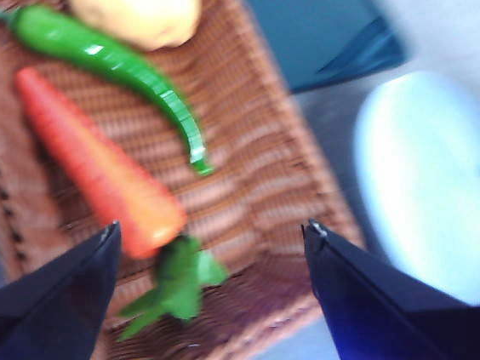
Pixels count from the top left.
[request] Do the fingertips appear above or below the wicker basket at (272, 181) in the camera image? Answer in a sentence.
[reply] In the camera image, the fingertips are below the wicker basket at (272, 181).
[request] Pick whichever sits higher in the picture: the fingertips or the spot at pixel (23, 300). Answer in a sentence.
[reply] In the picture, the fingertips appear higher than the spot at pixel (23, 300).
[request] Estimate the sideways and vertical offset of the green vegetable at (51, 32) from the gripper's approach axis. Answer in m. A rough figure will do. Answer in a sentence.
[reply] It's 0.10 meters left and 0.06 meters up in the gripper's frame.
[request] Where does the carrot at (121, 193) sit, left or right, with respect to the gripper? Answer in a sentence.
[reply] From the hand's current position, the carrot at (121, 193) is to the left.
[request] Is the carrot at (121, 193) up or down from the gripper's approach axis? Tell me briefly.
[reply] It's down.
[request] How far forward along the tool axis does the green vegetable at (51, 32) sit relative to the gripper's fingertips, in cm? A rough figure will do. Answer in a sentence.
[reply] Along the gripper's pointing direction, the green vegetable at (51, 32) lies ahead of the fingertips by 15 centimeters.
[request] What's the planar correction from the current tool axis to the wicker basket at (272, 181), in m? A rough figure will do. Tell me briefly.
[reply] Move 0.04 meters right and 0.05 meters down.
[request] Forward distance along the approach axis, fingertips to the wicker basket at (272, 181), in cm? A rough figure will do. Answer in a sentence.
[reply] In the pointing direction, the distance still to close between the jaws and the wicker basket at (272, 181) is 15 centimeters.
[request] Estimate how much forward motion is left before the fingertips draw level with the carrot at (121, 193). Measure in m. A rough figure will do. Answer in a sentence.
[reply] Ignoring sideways offset, the carrot at (121, 193) is ahead of the fingertips along the tool axis by 0.10 meters.
